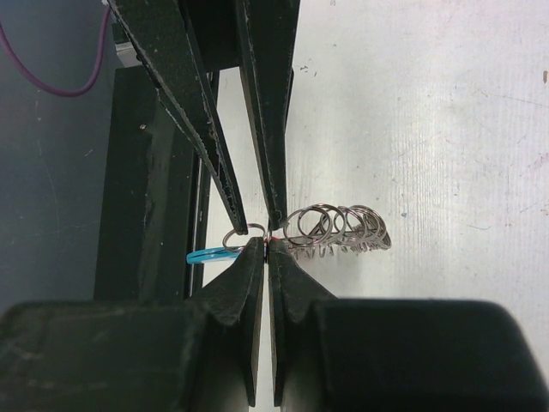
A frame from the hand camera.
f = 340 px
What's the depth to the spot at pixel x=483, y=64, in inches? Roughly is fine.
~13 in

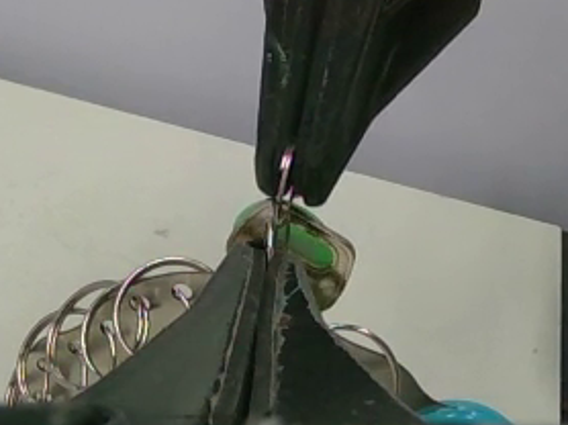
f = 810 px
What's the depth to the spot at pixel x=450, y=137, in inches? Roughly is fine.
~31 in

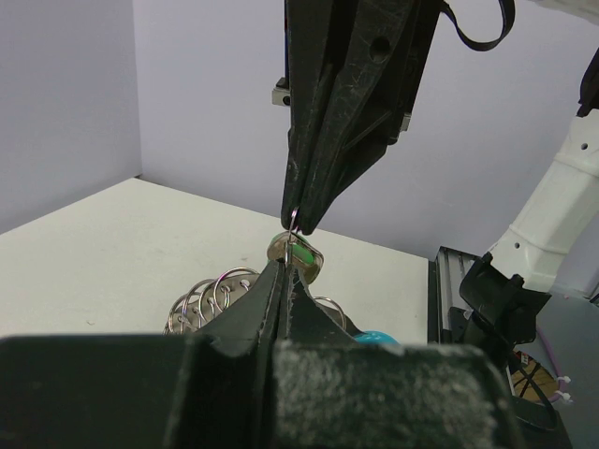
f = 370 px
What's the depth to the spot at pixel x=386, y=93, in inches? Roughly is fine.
~7 in

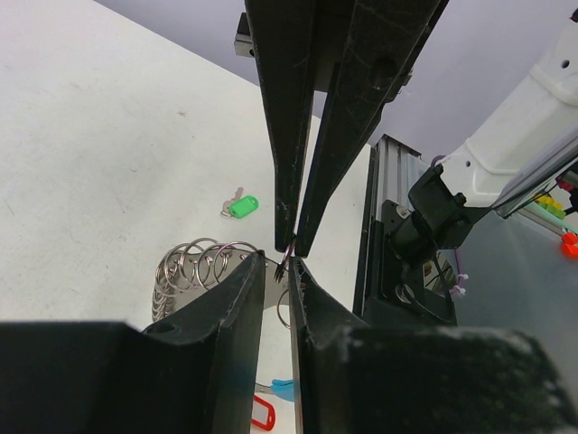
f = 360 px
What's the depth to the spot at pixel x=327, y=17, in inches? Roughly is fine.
~4 in

